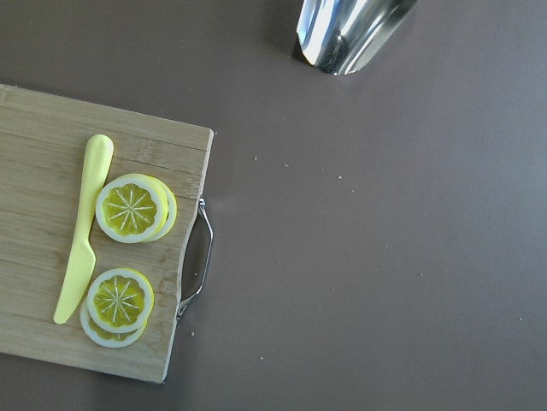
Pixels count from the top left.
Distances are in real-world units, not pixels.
distance from the spot at pixel (419, 362) to the spot at pixel (477, 303) is roughly 81 mm
The estimated depth of the spot at pixel (280, 105) from the camera is 366 mm.
The distance separating the spot at pixel (65, 318) and the spot at pixel (471, 193) is roughly 394 mm.
Judging by eye, the spot at pixel (477, 303) is 384 mm from the camera.
A straight line from the spot at pixel (342, 181) to the spot at pixel (280, 105) would be 91 mm long.
Seen from the camera, the spot at pixel (237, 111) lies at a depth of 366 mm.
The spot at pixel (419, 362) is at a depth of 386 mm.
The spot at pixel (65, 318) sits 357 mm from the camera.
